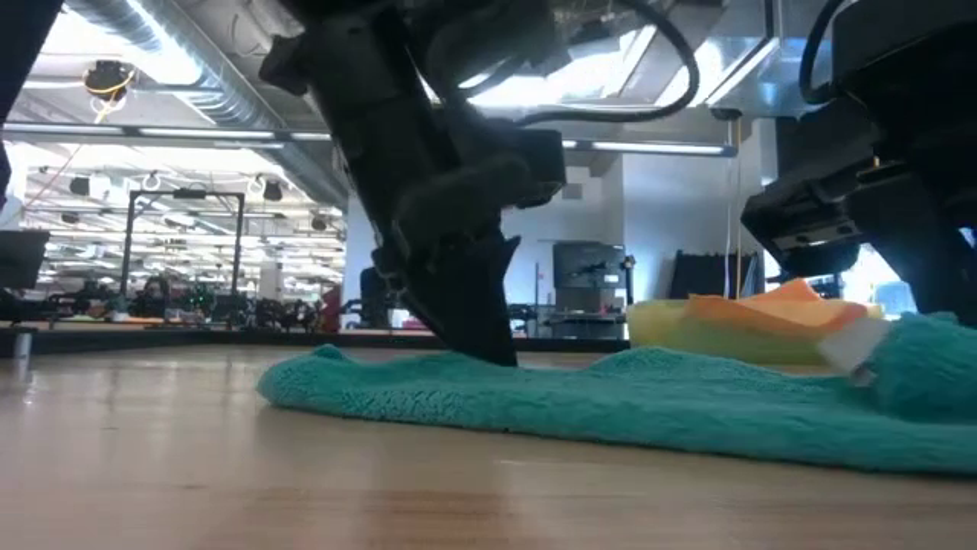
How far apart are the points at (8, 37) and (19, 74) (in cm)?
2.6
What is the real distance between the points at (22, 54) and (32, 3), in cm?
3.7
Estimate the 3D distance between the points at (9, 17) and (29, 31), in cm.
1.4
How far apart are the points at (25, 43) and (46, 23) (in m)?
0.021
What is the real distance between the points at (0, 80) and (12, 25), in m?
0.041
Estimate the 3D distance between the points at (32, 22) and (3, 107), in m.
0.068
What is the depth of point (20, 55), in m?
0.370
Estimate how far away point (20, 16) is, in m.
0.359
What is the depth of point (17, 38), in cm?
36.4
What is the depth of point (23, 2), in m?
0.357
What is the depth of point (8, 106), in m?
0.378
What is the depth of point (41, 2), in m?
0.365
